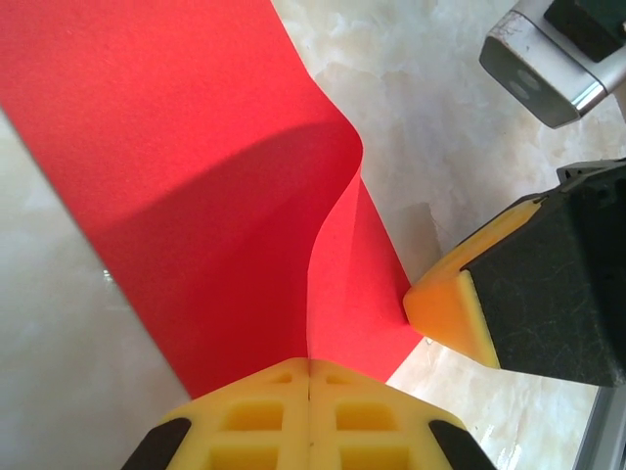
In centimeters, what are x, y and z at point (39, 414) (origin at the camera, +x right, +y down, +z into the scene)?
(-6.2, 4.1, 8.9)

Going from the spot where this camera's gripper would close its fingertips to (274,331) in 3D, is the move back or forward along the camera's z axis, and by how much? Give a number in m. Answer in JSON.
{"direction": "forward", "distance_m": 0.031}

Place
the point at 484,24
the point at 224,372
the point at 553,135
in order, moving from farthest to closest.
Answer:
the point at 553,135, the point at 484,24, the point at 224,372

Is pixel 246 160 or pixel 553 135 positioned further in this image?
pixel 553 135

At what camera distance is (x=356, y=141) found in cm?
15.8

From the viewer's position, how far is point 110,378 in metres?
0.098

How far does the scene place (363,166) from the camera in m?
0.158

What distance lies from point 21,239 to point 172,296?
3.9cm

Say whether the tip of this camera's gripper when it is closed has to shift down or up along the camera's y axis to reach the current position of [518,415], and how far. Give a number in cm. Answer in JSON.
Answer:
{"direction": "down", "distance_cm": 5.8}

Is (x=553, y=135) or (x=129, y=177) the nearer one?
(x=129, y=177)

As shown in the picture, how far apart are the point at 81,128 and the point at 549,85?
0.458 ft

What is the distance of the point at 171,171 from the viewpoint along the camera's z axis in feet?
0.372

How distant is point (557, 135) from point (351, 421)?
0.917 ft

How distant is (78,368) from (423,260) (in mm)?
134

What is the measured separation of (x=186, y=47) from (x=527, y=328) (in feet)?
0.444

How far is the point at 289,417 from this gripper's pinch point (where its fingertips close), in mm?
30

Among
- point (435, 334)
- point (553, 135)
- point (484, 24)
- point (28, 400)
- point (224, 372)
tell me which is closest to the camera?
point (28, 400)

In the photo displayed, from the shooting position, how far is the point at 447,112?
197mm

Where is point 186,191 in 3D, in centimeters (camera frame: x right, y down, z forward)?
(-3.6, -1.4, 11.5)

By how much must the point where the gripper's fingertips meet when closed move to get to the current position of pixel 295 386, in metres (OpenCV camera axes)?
(-0.003, -0.005, -0.018)

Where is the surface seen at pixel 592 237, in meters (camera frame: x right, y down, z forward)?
(0.078, 0.000, 0.104)

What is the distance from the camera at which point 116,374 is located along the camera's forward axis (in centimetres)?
9.9

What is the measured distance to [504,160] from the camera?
22.3cm

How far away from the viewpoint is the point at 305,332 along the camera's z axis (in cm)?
13.1

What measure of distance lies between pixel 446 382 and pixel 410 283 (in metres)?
0.048

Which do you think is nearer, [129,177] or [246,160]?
[129,177]

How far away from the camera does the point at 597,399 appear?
251mm
